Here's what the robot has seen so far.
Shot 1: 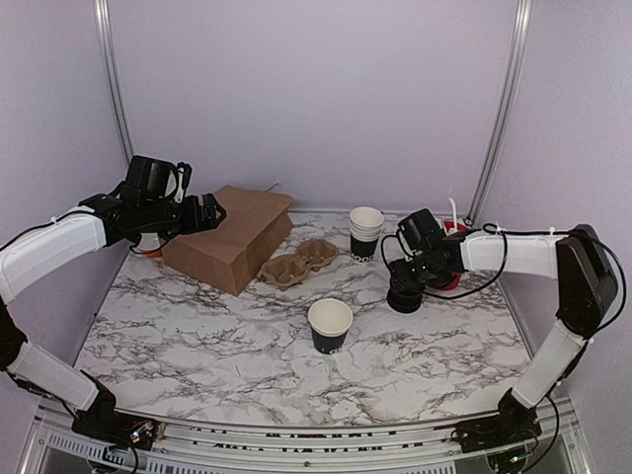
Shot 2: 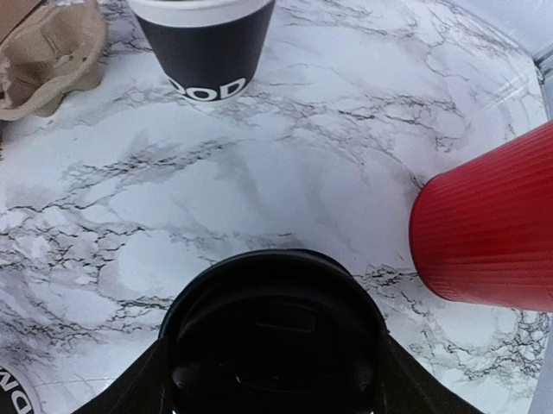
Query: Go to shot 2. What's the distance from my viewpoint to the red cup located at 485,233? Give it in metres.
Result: 0.130
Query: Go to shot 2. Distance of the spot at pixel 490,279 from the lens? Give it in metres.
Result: 0.129
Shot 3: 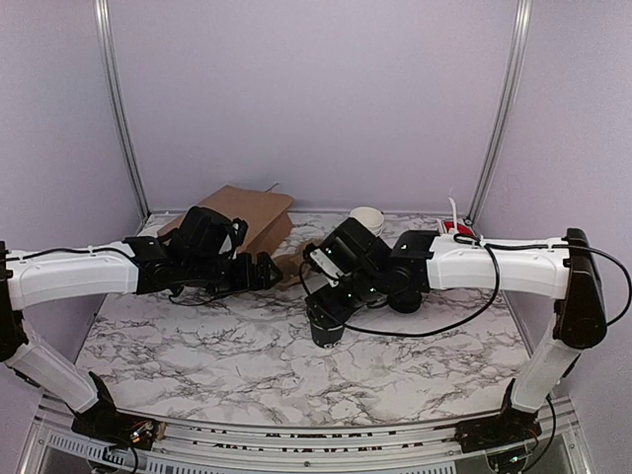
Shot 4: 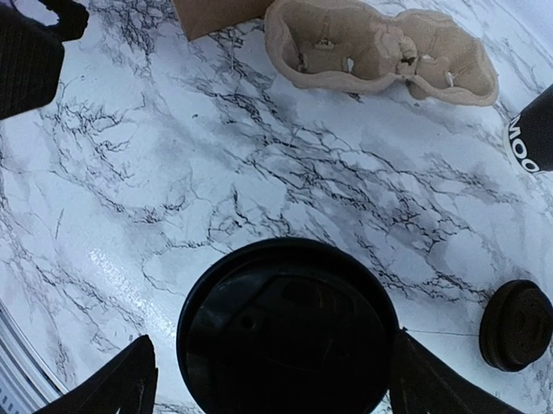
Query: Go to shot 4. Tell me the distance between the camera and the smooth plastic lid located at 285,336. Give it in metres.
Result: 0.096
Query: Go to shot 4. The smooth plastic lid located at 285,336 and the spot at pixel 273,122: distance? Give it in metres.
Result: 0.183
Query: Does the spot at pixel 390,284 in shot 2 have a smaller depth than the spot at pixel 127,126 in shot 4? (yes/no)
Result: yes
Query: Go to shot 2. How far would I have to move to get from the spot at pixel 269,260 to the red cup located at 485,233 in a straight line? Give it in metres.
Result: 0.119
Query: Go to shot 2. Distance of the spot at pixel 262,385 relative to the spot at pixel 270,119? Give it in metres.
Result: 0.170
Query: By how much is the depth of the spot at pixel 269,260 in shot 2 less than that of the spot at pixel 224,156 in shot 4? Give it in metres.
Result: 0.137
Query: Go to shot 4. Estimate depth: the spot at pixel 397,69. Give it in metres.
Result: 0.209
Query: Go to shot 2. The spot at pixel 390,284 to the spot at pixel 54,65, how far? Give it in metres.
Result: 0.325
